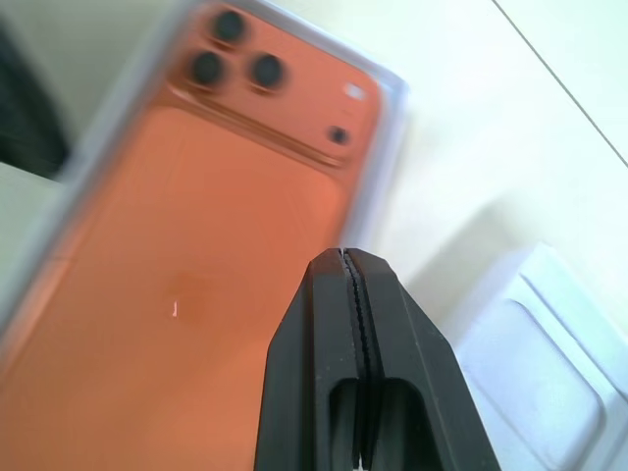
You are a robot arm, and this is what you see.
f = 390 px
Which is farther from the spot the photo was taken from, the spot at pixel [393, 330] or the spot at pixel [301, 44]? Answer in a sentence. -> Seen from the camera, of the spot at pixel [393, 330] and the spot at pixel [301, 44] the further one is the spot at pixel [301, 44].
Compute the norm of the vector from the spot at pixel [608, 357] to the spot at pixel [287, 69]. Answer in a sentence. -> The real-world distance between the spot at pixel [608, 357] and the spot at pixel [287, 69] is approximately 18.3 cm.
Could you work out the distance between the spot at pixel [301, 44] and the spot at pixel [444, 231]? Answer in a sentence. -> The actual distance between the spot at pixel [301, 44] and the spot at pixel [444, 231] is close to 9.5 cm.
